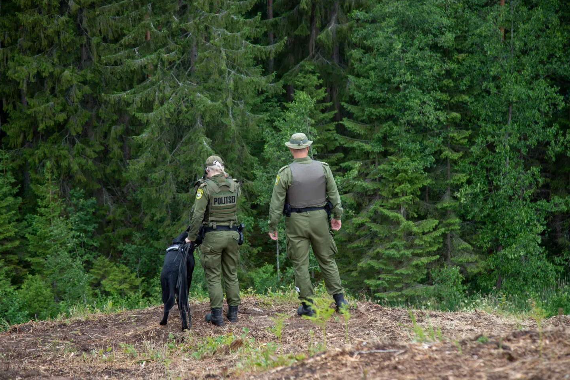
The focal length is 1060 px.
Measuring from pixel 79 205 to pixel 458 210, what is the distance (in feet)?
47.9

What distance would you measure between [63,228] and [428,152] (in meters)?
12.7

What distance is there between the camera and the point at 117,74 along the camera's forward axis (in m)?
36.4

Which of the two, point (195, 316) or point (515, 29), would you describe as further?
point (515, 29)

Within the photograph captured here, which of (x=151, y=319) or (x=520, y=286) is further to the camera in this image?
(x=520, y=286)

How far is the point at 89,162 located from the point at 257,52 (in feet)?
31.7

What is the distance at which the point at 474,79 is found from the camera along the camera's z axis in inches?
1432

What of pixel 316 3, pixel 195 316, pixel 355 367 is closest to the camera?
pixel 355 367

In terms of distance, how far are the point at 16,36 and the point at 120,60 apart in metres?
5.43

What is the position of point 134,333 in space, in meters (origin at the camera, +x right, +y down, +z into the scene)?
(-1.75, 1.67, 12.34)

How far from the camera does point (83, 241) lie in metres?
41.2

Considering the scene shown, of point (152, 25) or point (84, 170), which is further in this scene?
point (84, 170)

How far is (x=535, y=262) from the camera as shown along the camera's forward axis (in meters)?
32.4

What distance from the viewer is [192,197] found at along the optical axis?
115ft

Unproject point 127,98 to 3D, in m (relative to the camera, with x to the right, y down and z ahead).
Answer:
(-5.04, -2.92, 33.94)

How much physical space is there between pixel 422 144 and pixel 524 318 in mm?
23925

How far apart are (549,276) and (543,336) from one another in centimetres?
2599

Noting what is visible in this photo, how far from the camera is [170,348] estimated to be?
11.2 metres

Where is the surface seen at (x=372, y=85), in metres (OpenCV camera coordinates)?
(3.01, -3.59, 36.69)

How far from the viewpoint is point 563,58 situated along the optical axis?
33.2m

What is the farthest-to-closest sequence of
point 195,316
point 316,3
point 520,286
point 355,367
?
1. point 316,3
2. point 520,286
3. point 195,316
4. point 355,367

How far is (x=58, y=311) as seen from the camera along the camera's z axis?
31720 millimetres

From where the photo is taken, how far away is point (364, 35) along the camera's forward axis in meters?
37.4
